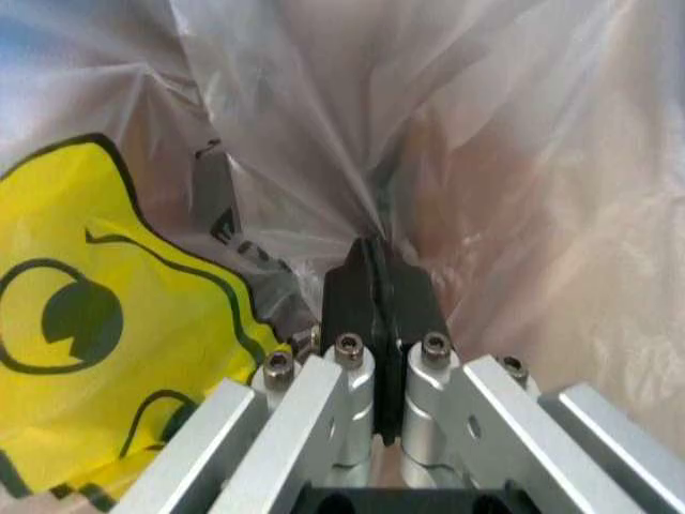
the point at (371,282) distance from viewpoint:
0.116 m
